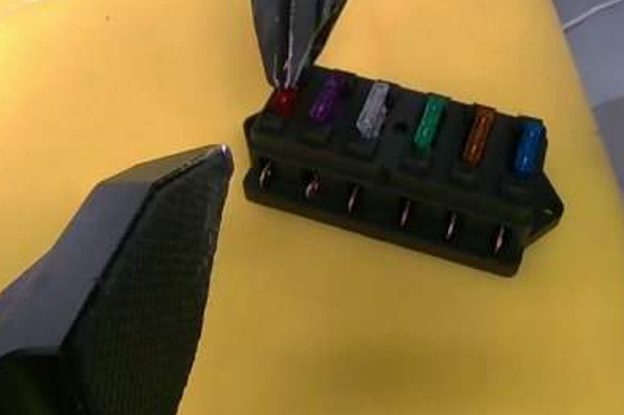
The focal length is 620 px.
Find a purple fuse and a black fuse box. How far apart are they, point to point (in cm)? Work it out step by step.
Purple fuse: pixel (323, 110), depth ≈ 19.3 cm
Black fuse box: pixel (433, 203), depth ≈ 18.7 cm
Offset in the image plane ≈ 4.4 cm
Depth offset = 19.3 − 18.7 = 0.6 cm
Distance = √(offset in the image plane² + depth offset²) = √(4.4² + 0.6²) = 4.4 cm
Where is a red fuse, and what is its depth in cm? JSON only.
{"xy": [485, 116], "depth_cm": 19.6}
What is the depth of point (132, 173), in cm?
8.3
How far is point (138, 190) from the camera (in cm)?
7.5
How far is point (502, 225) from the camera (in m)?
0.186
